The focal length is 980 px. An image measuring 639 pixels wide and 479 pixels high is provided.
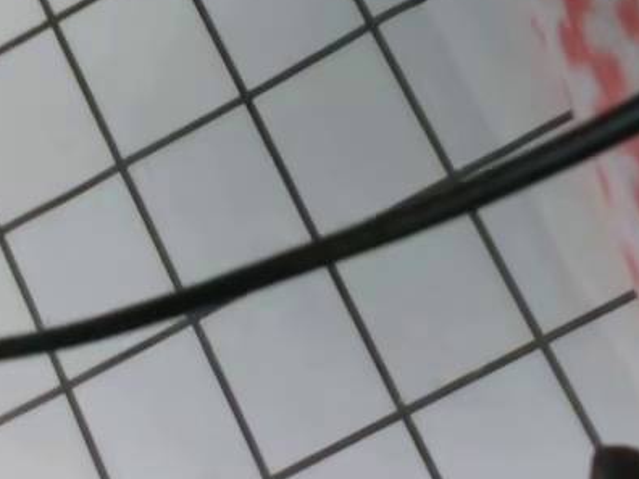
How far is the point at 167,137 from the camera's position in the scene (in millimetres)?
287

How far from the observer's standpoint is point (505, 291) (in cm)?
26.1

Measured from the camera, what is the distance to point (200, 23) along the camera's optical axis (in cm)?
28.6

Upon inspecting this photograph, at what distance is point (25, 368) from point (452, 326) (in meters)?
0.128

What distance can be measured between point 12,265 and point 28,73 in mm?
57

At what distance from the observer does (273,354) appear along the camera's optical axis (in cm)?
27.6

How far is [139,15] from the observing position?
0.952 feet

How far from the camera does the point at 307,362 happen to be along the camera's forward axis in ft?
0.898

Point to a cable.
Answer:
(392, 224)

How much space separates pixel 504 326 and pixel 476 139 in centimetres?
5.1

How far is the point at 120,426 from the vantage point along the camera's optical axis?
0.946ft

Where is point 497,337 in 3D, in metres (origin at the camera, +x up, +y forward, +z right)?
(-0.026, 0.261, 0.048)

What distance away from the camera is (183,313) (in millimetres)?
285

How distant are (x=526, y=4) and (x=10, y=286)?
17.0 cm

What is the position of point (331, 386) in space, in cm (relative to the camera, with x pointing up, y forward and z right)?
(-4.1, 27.2, 0.3)
